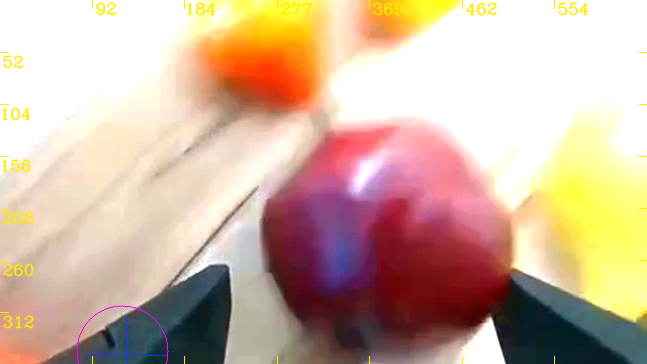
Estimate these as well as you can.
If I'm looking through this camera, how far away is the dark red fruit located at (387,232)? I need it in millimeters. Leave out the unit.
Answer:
91
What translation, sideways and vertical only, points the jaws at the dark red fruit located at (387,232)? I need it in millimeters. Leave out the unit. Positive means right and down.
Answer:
+3, -20
